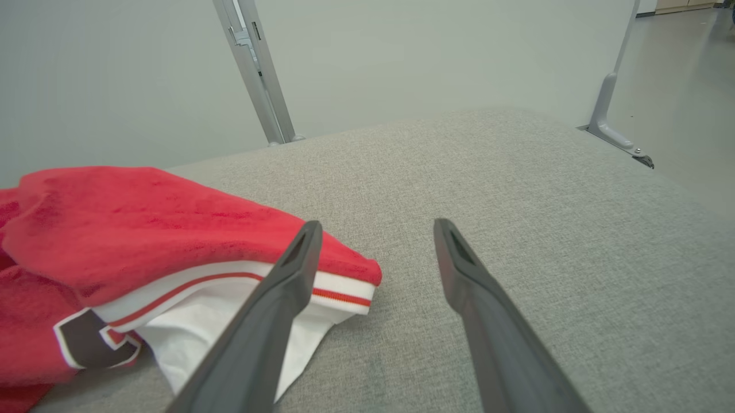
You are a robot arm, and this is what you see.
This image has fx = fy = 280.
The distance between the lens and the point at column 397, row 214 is 9.4 in.
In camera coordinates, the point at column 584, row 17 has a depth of 27.0 in.
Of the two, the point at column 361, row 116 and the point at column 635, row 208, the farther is the point at column 361, row 116.
